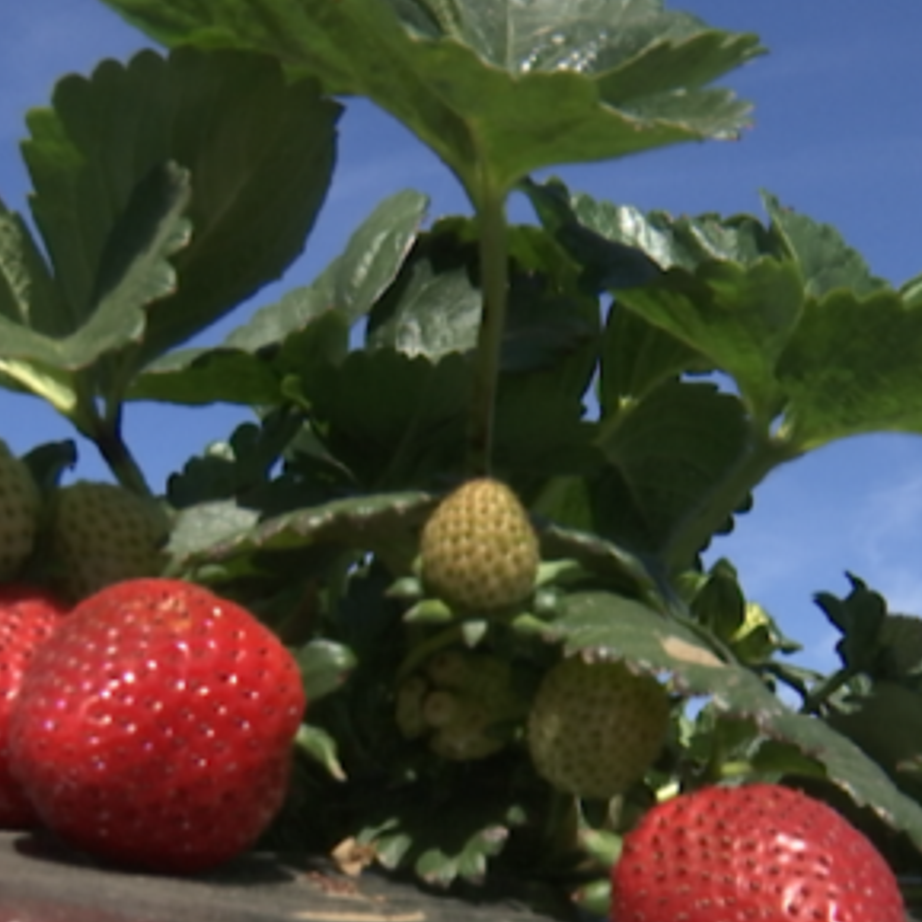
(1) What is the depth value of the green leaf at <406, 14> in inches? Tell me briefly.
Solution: The depth of the green leaf at <406, 14> is 9.9 inches.
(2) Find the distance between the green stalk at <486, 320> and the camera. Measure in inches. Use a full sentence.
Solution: The distance from the camera to the green stalk at <486, 320> is 11.1 inches.
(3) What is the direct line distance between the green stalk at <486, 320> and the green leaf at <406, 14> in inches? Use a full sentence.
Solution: The segment joining the green stalk at <486, 320> and the green leaf at <406, 14> has a length of 1.9 inches.
